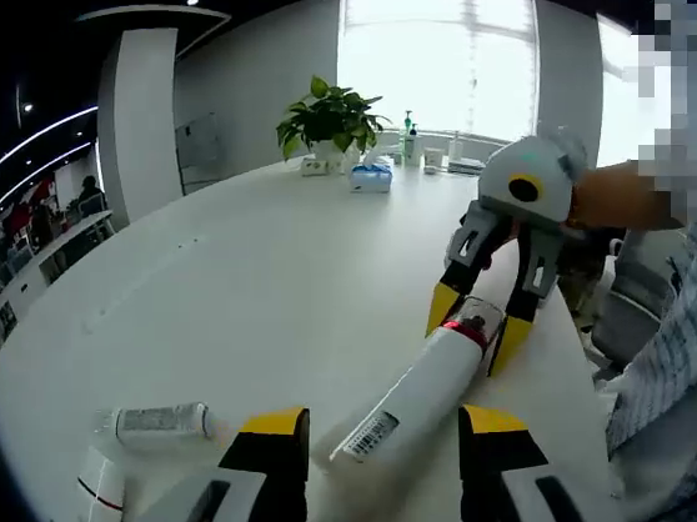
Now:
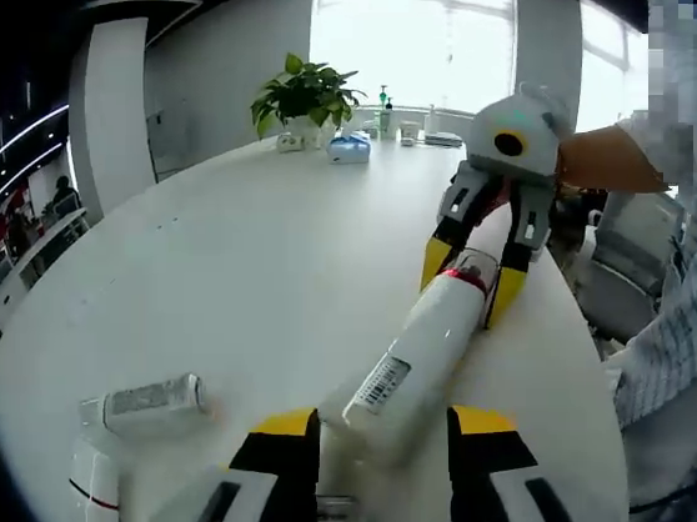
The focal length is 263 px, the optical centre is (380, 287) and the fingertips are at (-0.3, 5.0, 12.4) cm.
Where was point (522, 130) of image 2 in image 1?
[538, 175]
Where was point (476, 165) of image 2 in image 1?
[486, 205]
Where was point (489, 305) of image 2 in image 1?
[491, 355]
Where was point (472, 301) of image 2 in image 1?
[471, 354]
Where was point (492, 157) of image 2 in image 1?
[505, 201]
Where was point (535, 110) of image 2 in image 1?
[551, 153]
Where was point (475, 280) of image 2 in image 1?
[475, 334]
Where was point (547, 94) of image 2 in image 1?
[565, 135]
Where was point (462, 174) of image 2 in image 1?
[472, 214]
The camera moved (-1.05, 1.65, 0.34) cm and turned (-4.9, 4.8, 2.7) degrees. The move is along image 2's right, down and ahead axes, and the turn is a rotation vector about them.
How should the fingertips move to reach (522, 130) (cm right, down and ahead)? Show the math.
In image 1: (538, 175)
Lens distortion: too large to triangulate
Depth by eye ≈ 14.7 cm
Right of the camera ≈ 10.4 cm
Down from the camera ≈ -11.5 cm
From the fingertips = (right, down, depth) − fingertips = (10.4, -11.5, 14.7) − (-0.3, 5.0, 12.4) = (10.7, -16.5, 2.3) cm
Would the fingertips close on that exact spot? no
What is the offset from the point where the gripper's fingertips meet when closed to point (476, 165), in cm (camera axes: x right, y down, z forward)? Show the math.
In image 1: (486, 205)
Lens distortion: too large to triangulate
Depth by eye ≈ 20.8 cm
Right of the camera ≈ 8.7 cm
Down from the camera ≈ -11.0 cm
From the fingertips = (right, down, depth) − fingertips = (8.7, -11.0, 20.8) − (-0.3, 5.0, 12.4) = (9.0, -16.0, 8.4) cm
Would the fingertips close on that exact spot? no
